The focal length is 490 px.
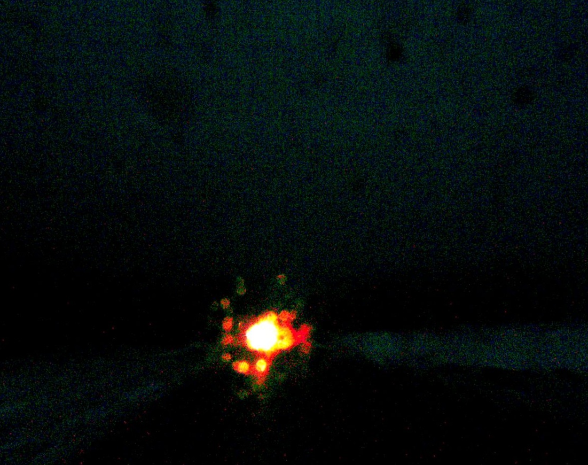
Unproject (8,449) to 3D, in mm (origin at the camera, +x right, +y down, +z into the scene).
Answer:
(-5030, 3746, 7653)

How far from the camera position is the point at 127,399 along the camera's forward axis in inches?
530

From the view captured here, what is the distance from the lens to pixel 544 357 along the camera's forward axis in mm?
19699

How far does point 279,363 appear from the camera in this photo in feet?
79.1

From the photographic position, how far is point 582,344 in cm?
2746

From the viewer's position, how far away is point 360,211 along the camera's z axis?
105 centimetres

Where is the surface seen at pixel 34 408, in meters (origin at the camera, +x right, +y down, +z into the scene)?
(-8.83, 5.84, 15.15)

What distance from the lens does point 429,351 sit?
3008 cm

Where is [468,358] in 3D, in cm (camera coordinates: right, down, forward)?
(819, 590, 2278)

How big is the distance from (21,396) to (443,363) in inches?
765

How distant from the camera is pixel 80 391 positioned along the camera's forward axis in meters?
18.7

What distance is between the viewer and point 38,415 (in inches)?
524

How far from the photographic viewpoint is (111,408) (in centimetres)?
1188
